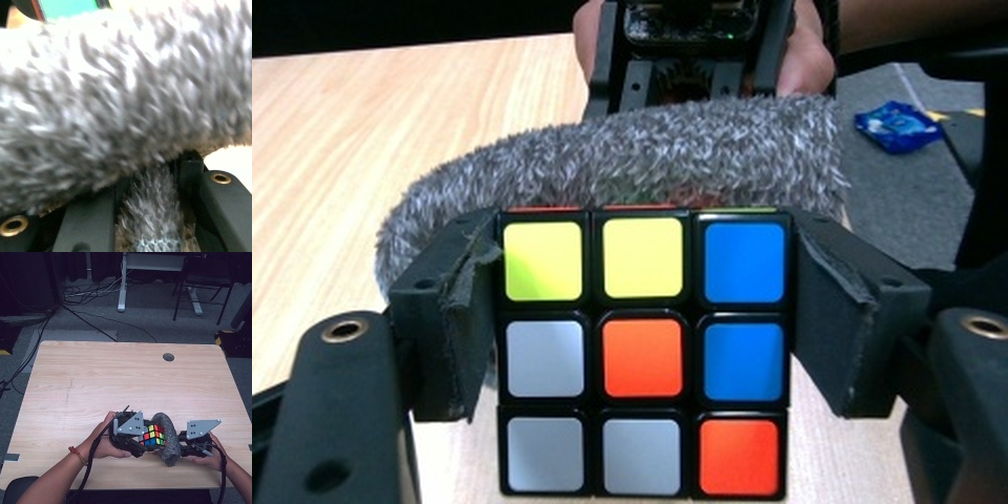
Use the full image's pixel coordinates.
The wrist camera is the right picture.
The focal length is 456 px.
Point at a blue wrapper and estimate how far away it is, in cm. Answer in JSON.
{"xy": [897, 125], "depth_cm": 135.9}
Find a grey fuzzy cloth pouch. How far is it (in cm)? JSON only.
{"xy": [635, 158], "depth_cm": 12.3}
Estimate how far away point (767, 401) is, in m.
0.091
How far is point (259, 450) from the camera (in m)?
0.063
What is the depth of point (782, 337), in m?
0.091
